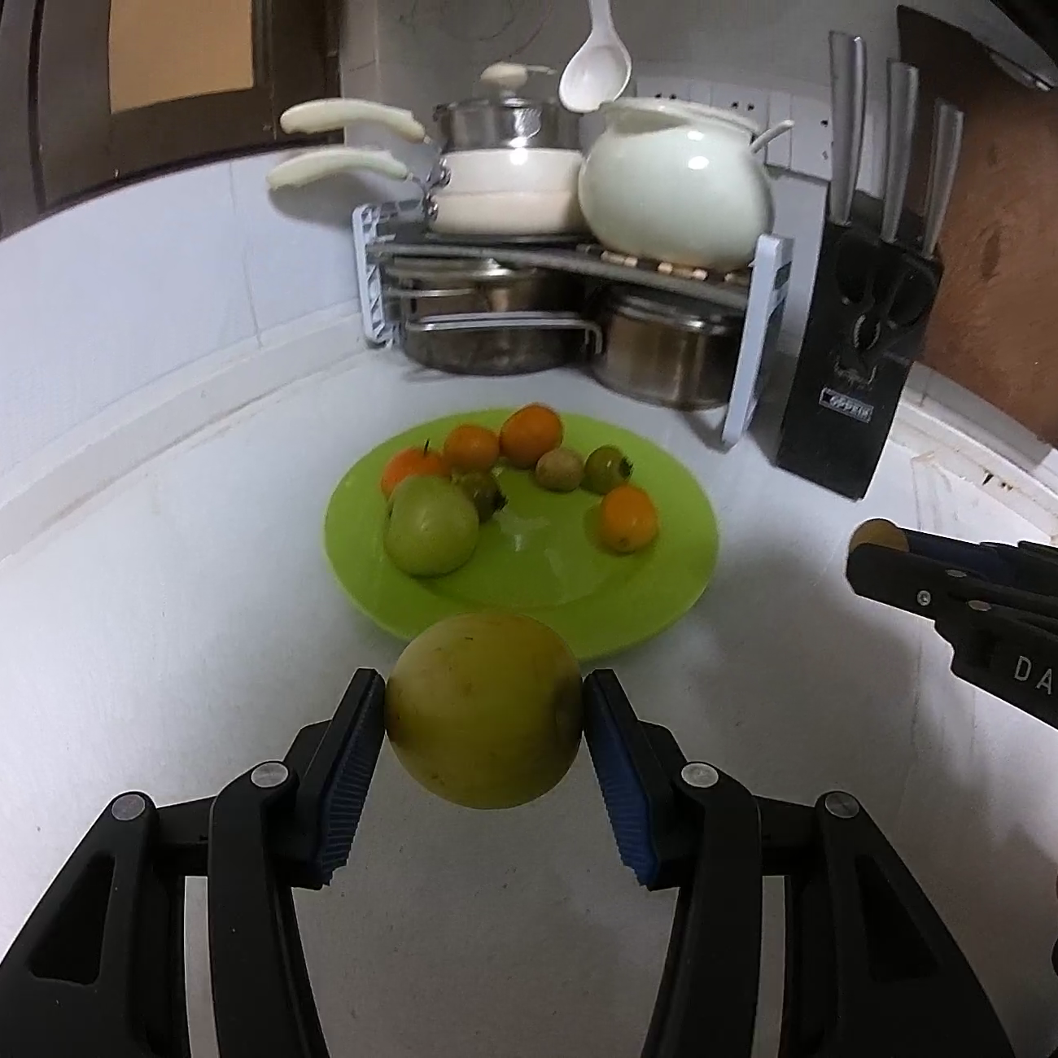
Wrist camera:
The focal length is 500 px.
The real-world width of the big yellow fruit at (482, 696) is close to 0.04 m.
Relative to the camera, the black knife block sits at a depth of 0.21 m.
